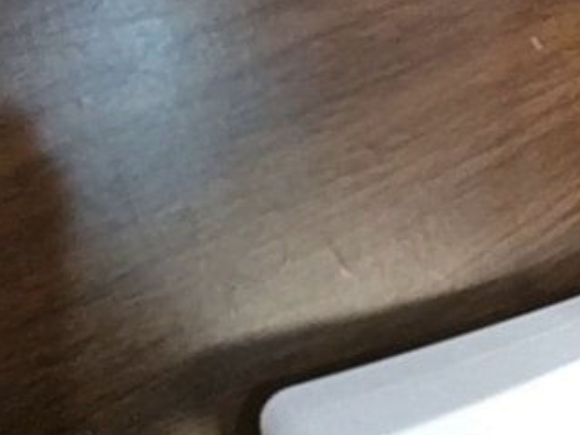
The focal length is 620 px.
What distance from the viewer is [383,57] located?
101 millimetres

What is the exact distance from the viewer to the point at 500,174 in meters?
0.113

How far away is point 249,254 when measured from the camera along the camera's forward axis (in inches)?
3.74

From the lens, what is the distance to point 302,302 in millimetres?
99

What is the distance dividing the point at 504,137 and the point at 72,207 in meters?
0.079

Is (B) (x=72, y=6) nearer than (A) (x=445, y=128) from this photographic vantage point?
Yes

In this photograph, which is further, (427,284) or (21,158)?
(427,284)

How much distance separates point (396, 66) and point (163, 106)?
0.040 m

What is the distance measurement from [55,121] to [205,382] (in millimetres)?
45

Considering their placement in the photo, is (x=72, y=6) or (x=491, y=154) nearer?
(x=72, y=6)

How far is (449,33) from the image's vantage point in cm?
10.6

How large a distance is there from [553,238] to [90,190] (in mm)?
91

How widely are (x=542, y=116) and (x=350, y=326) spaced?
58 mm

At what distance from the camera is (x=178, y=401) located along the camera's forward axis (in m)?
0.092

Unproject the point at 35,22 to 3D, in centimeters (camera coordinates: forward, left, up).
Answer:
(7.9, 3.6, 2.7)

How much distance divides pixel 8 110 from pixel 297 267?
0.165 feet

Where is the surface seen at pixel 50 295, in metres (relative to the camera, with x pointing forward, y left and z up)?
(0.084, 0.034, -0.011)

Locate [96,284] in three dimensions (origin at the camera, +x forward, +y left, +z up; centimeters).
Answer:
(8.6, 2.8, -1.0)

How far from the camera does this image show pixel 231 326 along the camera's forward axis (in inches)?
3.73

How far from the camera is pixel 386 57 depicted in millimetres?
101

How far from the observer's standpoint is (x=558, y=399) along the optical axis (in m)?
0.092
